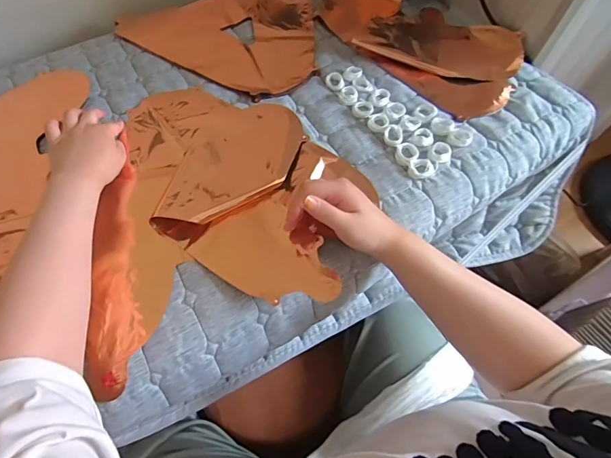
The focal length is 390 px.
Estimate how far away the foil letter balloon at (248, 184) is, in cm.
52.9
